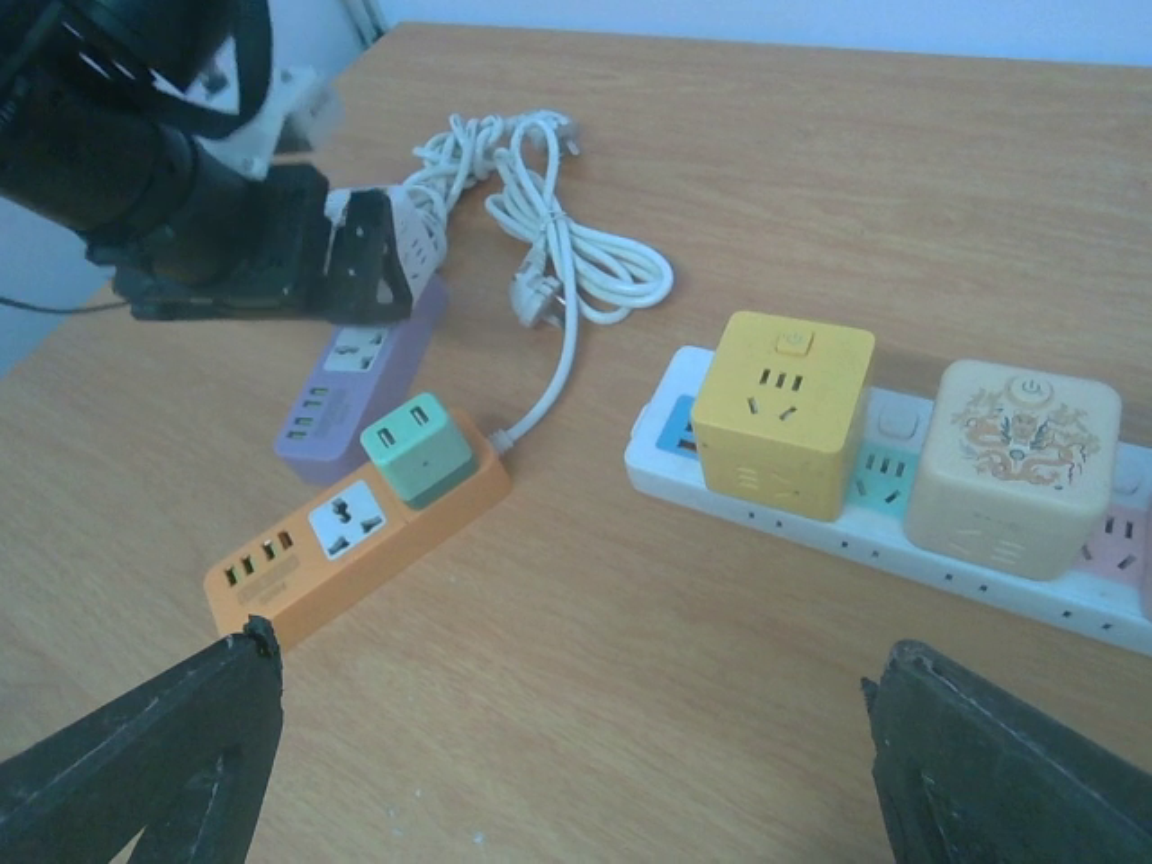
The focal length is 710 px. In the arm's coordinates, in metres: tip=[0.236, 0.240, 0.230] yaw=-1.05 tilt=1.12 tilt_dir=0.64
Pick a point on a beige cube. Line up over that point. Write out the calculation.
Beige cube: at (1017, 459)
Going straight down, the gripper lands at: (714, 859)
Offset right in the image ≈ 0.120 m
Offset up in the image ≈ 0.104 m
Image right, in the arm's axes = (cos(yaw), sin(yaw)) = (cos(-1.05), sin(-1.05)) = (0.498, -0.867)
Image up, in the arm's axes = (-sin(yaw), cos(yaw)) = (0.867, 0.498)
Move = offset right * image right + offset up * image up = 0.120 * (0.498, -0.867) + 0.104 * (0.867, 0.498) = (0.150, -0.052) m
New position = tip + move = (0.236, 0.240) + (0.150, -0.052) = (0.386, 0.188) m
Length of the move = sqrt(0.150^2 + (-0.052)^2) = 0.159 m
Already lined up (within 0.02 m)? 0.159 >= 0.02, so no
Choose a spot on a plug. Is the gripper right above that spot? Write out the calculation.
Plug: at (782, 404)
Going straight down, the gripper lands at: (714, 859)
Offset right in the image ≈ 0.049 m
Offset up in the image ≈ 0.139 m
Image right, in the arm's axes = (cos(yaw), sin(yaw)) = (cos(-1.05), sin(-1.05)) = (0.498, -0.867)
Image up, in the arm's axes = (-sin(yaw), cos(yaw)) = (0.867, 0.498)
Move = offset right * image right + offset up * image up = 0.049 * (0.498, -0.867) + 0.139 * (0.867, 0.498) = (0.145, 0.027) m
New position = tip + move = (0.236, 0.240) + (0.145, 0.027) = (0.381, 0.267) m
Length of the move = sqrt(0.145^2 + 0.027^2) = 0.147 m
Lined up (within 0.02 m)? 0.147 >= 0.02, so no
